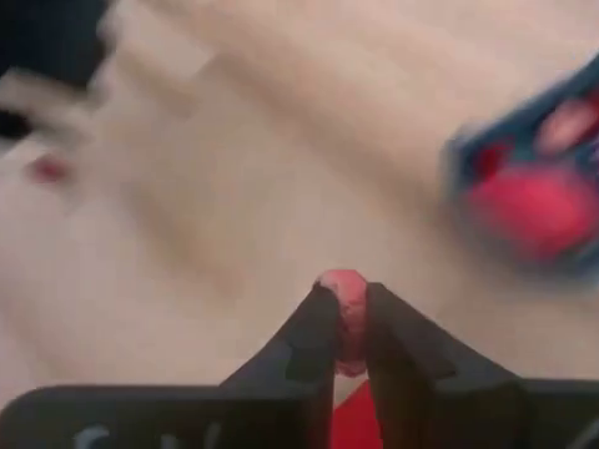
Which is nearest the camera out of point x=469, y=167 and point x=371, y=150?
Point x=469, y=167
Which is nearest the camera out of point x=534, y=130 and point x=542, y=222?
Point x=542, y=222
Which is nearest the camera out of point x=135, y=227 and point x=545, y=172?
Point x=545, y=172
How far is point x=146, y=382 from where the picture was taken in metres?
0.27 metres
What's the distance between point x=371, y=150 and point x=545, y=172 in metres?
0.12 metres
